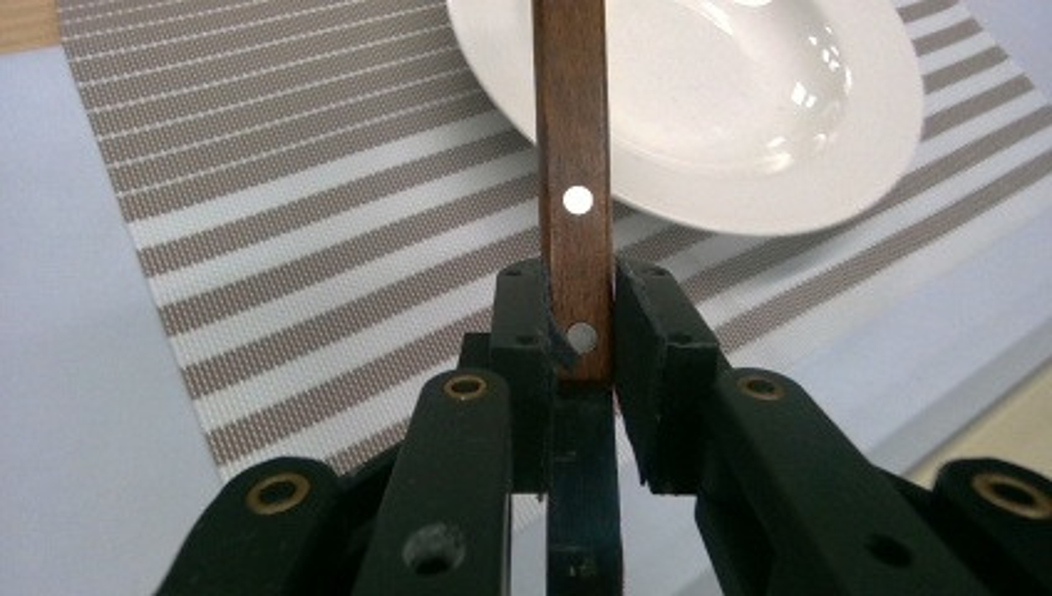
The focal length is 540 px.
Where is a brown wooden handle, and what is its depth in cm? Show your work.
Location: (586, 254)
Edge pixels: (539, 193), (608, 191)
Span in the image = sqrt((608 - 539)**2 + (193 - 191)**2) = 69 px
Actual span ~ 1.3 cm
Depth = focal length * actual span / span in the image = 540 * 1.3 / 69 = 10.2 cm
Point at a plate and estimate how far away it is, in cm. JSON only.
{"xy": [767, 93], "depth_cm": 25.5}
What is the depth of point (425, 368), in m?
0.186
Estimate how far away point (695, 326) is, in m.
0.081
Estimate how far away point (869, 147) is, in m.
0.224
